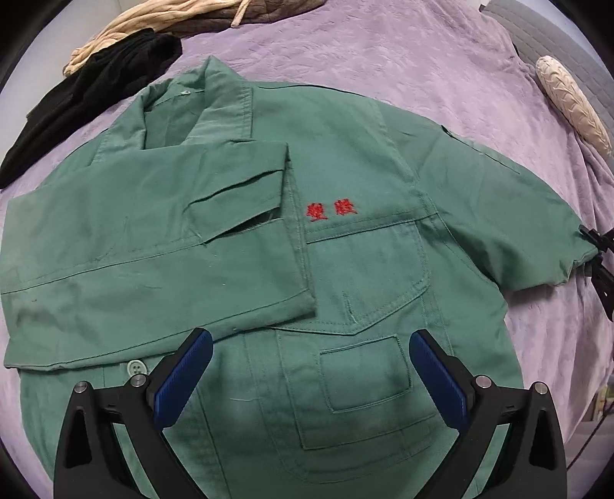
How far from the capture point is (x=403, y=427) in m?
0.123

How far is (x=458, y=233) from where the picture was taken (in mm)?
173

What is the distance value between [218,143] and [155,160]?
6.2 cm

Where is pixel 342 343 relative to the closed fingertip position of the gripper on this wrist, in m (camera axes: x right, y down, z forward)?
(0.022, 0.016, 0.010)

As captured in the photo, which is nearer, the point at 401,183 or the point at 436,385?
the point at 436,385

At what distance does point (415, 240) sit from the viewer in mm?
167

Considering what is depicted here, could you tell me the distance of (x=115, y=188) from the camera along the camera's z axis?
6.02 inches

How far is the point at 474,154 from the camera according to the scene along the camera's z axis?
0.215 metres

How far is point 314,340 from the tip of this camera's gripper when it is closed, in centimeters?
1.7

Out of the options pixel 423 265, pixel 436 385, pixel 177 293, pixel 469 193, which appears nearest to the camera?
pixel 436 385

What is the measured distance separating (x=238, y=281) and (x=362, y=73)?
1.021ft

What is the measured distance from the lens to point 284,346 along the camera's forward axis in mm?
137

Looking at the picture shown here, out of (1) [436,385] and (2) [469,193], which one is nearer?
(1) [436,385]

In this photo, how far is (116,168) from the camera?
0.520ft

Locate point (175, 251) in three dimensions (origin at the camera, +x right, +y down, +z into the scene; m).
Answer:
(-0.092, -0.008, 0.145)

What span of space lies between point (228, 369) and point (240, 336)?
2.3 centimetres

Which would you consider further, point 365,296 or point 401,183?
point 401,183

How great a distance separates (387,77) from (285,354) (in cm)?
36.5

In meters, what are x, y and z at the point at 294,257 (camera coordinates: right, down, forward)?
(-0.008, -0.003, 0.148)

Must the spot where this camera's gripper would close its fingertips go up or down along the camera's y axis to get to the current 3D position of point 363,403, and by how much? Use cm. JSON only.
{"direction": "down", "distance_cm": 5.5}

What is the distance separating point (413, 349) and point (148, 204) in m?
0.206

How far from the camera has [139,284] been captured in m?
0.131

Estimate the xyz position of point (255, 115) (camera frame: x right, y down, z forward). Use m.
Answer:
(-0.051, -0.141, 0.191)

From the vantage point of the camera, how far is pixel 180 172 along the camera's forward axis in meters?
0.165

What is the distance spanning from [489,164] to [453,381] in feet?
0.935

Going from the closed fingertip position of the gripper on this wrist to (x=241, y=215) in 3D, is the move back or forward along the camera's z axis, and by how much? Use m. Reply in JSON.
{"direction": "forward", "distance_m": 0.027}

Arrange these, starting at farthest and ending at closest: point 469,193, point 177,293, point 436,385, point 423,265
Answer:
1. point 469,193
2. point 423,265
3. point 177,293
4. point 436,385
